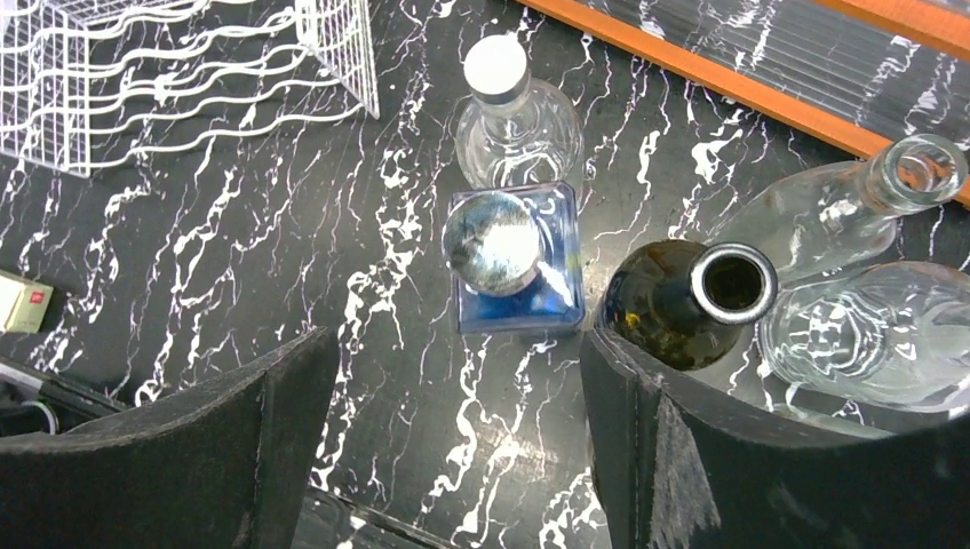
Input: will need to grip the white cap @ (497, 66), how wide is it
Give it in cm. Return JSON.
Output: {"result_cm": 3}
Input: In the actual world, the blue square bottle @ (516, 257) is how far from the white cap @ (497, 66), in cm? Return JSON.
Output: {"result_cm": 14}
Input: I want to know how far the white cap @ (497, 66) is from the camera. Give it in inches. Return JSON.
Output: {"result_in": 10}
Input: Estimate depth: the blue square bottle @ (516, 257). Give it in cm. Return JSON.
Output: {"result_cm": 16}
